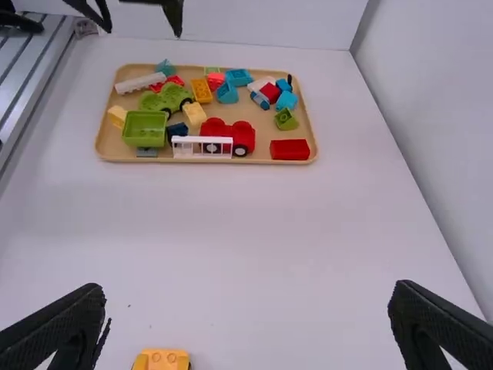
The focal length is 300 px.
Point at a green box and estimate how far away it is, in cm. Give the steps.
Position in the image: (144, 129)
Edges: (123, 128), (165, 129)
Apparent size = √((165 - 123)² + (129 - 128)²) = 42 px
Physical size ≈ 6.4 cm
Depth = focal length · physical size / apparent size = 300 · 6.4 / 42 = 45.7 cm
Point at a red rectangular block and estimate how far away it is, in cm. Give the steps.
Position in the image: (291, 149)
Edges: (270, 149), (310, 149)
Apparent size = 310 - 270 = 40 px
Physical size ≈ 6.9 cm
Depth = focal length · physical size / apparent size = 300 · 6.9 / 40 = 51.8 cm
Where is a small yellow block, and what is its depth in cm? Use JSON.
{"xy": [202, 94], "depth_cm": 57.8}
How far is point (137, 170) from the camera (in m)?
0.483
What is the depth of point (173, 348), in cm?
34.3
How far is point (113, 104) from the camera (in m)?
0.562
